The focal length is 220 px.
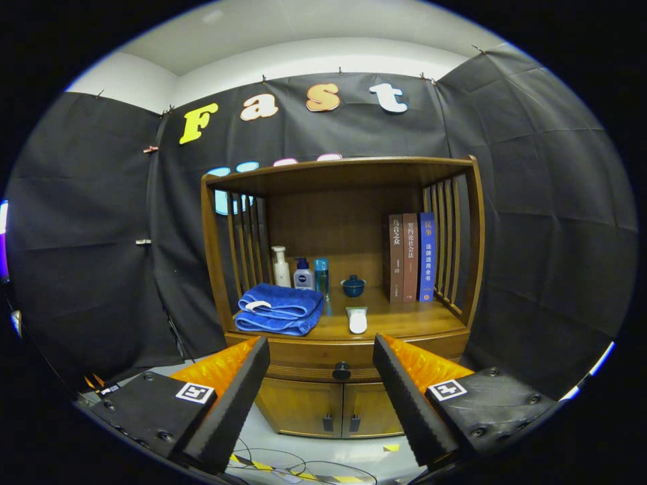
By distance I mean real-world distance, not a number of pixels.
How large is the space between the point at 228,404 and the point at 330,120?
1286mm

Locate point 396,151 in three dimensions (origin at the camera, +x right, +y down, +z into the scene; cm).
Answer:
(37.4, -53.7, 100.4)

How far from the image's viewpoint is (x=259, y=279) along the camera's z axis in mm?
646

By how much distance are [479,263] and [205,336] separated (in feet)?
5.039

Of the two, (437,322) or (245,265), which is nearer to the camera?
(437,322)

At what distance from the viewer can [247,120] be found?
106.7 centimetres

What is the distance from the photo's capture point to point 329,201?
72.2cm

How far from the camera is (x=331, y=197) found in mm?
719

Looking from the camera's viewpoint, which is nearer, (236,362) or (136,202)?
(236,362)

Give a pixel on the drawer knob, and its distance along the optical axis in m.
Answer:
(342, 370), 0.372 m

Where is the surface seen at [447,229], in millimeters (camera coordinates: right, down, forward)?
(311, -41, 494)

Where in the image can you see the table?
[418, 322]

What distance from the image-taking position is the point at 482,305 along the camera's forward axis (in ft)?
2.710

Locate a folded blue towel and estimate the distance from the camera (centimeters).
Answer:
[278, 310], 45.3 centimeters

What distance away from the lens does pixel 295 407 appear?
418mm

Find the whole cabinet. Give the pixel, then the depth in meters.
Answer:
[340, 403], 0.398 meters

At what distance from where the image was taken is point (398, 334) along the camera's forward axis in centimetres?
39.4

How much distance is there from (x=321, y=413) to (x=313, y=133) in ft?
4.393

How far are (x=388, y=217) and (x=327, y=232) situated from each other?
0.244 m

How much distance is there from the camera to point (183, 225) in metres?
1.105

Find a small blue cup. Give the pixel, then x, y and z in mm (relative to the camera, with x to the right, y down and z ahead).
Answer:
(353, 285), at (87, 144, 623)

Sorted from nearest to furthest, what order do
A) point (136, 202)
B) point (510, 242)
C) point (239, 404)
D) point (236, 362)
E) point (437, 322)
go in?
point (239, 404) → point (236, 362) → point (437, 322) → point (510, 242) → point (136, 202)
